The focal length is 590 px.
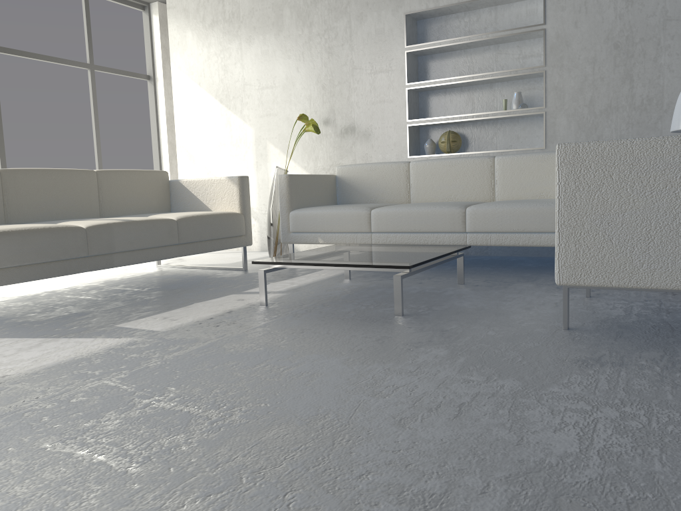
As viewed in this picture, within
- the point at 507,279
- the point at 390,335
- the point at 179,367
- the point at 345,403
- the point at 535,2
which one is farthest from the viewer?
the point at 535,2

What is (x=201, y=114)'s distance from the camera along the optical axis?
16.6 ft

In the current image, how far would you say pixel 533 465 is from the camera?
3.29ft

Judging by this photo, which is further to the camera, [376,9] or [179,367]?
[376,9]

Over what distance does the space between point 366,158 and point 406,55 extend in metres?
0.76

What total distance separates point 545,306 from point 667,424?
3.79 feet

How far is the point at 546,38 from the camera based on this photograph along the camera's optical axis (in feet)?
12.0

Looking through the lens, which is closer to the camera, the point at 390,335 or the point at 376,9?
the point at 390,335

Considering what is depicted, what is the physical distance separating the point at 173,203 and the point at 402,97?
5.69 feet

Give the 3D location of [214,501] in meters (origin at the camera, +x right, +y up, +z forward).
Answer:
(-0.20, -0.39, 0.93)

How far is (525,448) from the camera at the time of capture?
1.07 metres

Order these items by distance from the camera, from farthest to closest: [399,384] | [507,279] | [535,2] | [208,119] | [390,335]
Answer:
[208,119], [535,2], [507,279], [390,335], [399,384]

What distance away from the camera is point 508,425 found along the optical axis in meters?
1.17

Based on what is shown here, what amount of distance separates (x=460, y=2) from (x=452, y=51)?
36 cm

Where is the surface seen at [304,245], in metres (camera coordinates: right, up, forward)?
(-0.29, 0.08, 4.69)

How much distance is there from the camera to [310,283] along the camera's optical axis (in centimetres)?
310

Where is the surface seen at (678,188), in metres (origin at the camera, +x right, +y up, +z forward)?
(0.95, 0.19, 1.65)

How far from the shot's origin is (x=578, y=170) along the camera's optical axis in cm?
177

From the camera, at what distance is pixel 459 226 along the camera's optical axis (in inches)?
125

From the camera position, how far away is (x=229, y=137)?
493 cm

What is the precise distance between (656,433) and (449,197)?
9.18ft

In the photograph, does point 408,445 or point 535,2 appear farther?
point 535,2

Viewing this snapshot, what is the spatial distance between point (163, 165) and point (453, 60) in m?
3.49
